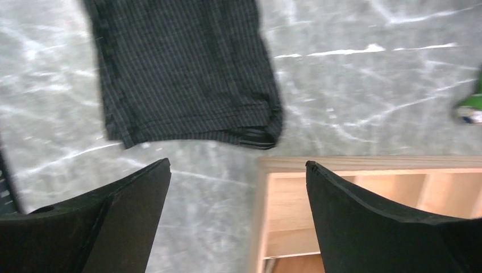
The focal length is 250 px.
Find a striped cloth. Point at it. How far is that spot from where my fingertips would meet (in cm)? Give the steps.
Where the fingertips would meet: at (235, 166), depth ≈ 14.9 cm
Striped cloth: at (190, 89), depth ≈ 26.5 cm
Forward = object depth - fingertip depth = 26.5 - 14.9 = 11.6 cm
Right of the fingertips ≈ -5.4 cm
Down from the fingertips ≈ -6.8 cm
Total distance = √(forward² + right² + down²) = √(11.6² + (-5.4)² + (-6.8)²) = 14.5 cm
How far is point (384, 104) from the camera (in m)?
0.331
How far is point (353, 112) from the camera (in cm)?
32.4
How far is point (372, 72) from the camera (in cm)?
31.4
